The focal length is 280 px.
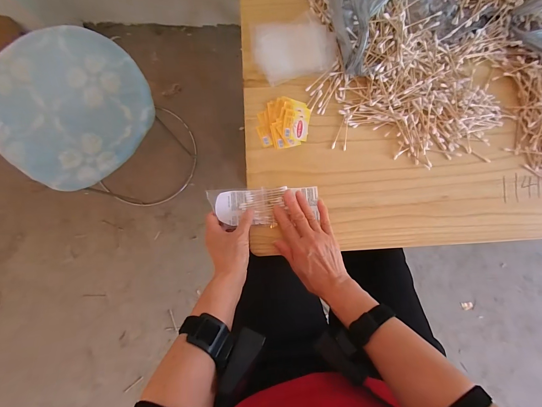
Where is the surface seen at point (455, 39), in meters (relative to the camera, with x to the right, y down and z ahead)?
(0.316, -0.280, 0.475)

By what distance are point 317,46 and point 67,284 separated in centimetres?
95.2

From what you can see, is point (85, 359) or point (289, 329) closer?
point (289, 329)

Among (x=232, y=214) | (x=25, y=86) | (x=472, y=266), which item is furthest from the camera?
(x=472, y=266)

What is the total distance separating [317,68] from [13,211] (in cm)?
98.6

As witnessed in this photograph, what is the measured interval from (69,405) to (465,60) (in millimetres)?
1350

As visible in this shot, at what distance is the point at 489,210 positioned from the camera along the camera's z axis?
18.92 inches

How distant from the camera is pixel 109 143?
50.9 centimetres

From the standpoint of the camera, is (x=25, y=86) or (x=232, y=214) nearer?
(x=232, y=214)

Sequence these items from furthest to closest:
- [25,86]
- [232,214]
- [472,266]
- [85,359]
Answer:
1. [472,266]
2. [85,359]
3. [25,86]
4. [232,214]

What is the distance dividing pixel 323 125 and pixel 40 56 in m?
0.527

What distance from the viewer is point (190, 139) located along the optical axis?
36.14 inches

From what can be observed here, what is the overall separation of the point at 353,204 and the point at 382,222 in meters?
0.058

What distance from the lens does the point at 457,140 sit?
18.84 inches

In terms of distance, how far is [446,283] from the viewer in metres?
0.955

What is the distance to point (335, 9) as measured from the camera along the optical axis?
43.2cm

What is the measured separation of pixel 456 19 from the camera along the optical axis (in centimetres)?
46.1

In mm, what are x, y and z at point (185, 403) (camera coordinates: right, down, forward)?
(-82, 190, 264)

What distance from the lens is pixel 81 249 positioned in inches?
34.59

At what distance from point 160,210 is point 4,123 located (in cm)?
46.1

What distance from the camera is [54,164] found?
0.504m

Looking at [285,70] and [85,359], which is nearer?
[285,70]

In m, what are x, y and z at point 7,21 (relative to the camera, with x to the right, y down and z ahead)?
(-0.666, -0.459, 0.700)
